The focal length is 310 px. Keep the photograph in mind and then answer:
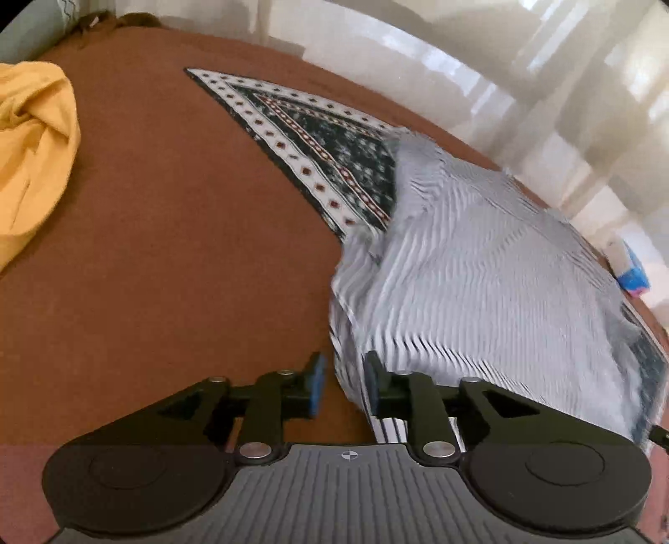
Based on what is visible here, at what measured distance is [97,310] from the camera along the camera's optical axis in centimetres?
14.3

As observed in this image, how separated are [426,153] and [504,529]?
1.201 ft

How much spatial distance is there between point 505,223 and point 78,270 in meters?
0.422

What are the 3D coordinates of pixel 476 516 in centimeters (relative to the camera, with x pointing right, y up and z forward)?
(2.3, -4.1, 4.0)

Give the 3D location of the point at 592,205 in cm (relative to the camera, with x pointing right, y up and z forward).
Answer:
(48.6, 15.4, 45.6)

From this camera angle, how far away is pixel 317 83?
362 millimetres

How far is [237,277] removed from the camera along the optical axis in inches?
7.46

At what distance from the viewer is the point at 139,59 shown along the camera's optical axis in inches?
10.39

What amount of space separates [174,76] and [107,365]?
0.329 metres

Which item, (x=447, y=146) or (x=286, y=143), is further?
(x=447, y=146)

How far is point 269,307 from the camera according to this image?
0.619 feet

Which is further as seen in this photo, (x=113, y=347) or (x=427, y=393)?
(x=113, y=347)

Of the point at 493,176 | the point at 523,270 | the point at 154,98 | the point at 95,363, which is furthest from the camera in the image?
the point at 493,176

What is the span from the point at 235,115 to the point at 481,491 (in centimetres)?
32.8

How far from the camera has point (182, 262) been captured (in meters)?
0.179

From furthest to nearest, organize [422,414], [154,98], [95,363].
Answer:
[154,98] → [95,363] → [422,414]

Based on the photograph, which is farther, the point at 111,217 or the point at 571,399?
the point at 571,399

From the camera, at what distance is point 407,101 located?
43.9cm

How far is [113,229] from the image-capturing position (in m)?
0.168

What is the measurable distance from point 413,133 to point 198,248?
30.8cm

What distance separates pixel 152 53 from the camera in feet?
0.916

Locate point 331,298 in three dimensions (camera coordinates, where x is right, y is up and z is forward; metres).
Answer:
(-0.010, -0.010, 0.208)
